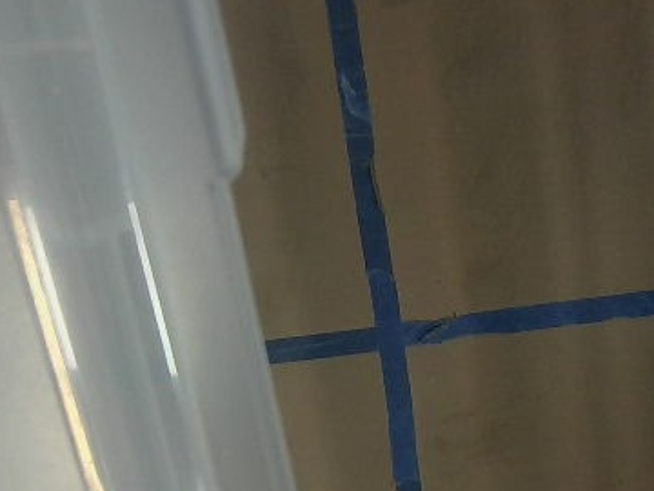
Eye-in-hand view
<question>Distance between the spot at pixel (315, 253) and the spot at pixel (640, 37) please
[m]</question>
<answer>Roughly 0.137 meters.</answer>
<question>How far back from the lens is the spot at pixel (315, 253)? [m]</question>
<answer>Roughly 0.315 meters.</answer>
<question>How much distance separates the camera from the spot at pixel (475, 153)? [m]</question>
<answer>Roughly 0.304 meters.</answer>
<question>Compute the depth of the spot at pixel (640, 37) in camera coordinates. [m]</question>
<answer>Roughly 0.292 meters.</answer>
